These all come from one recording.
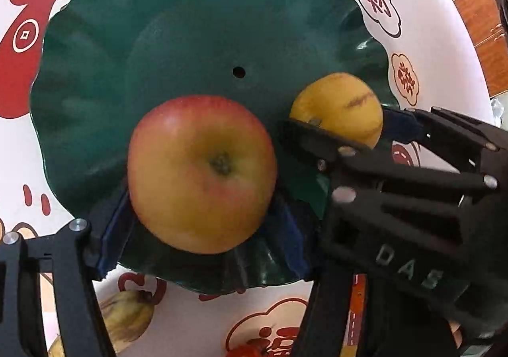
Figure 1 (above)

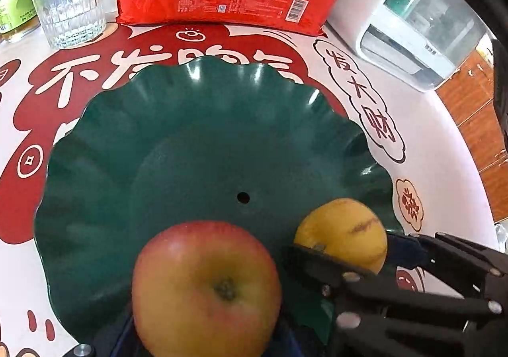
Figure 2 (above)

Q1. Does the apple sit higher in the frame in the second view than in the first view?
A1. no

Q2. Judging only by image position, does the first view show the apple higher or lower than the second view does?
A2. higher

